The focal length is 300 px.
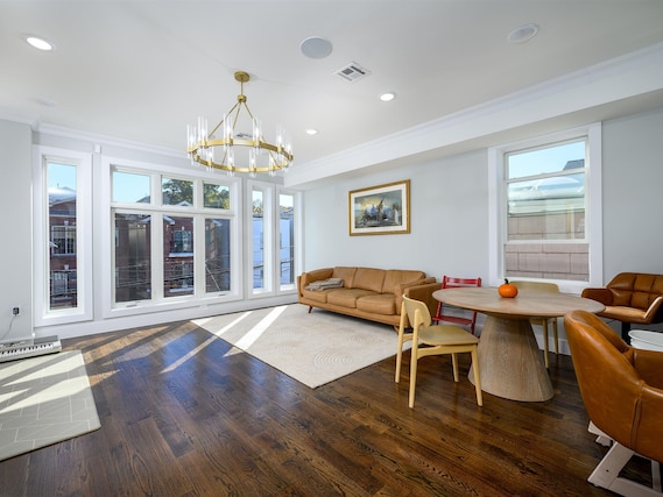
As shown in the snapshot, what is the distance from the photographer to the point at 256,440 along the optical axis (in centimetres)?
190

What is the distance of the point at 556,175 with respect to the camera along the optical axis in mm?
3623

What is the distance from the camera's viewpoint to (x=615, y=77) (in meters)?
2.71

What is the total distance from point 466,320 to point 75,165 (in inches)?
227

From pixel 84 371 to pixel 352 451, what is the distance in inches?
111

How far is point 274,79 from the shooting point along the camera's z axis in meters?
2.84

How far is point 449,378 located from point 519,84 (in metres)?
2.95

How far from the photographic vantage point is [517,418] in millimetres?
2152

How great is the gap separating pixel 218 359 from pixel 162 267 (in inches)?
97.6

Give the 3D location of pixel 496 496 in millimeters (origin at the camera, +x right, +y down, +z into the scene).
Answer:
(799, 1203, 1471)

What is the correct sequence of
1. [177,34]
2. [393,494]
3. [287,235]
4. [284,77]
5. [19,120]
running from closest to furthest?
[393,494], [177,34], [284,77], [19,120], [287,235]

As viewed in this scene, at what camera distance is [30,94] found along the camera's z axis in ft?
10.1

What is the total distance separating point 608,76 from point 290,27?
2824mm

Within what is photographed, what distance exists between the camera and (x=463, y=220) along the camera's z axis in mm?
4263

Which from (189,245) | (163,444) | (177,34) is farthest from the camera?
(189,245)

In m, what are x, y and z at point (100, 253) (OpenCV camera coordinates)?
(-3.36, 0.07, 4.26)

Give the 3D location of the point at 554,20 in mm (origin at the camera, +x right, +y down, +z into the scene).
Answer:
(1584, -1630, 2177)

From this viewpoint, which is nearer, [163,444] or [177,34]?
[163,444]

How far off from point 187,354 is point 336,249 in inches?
138

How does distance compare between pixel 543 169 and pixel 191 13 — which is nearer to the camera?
pixel 191 13

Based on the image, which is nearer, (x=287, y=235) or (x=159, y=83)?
(x=159, y=83)

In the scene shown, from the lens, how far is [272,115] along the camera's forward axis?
364 cm

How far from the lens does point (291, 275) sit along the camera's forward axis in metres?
6.80
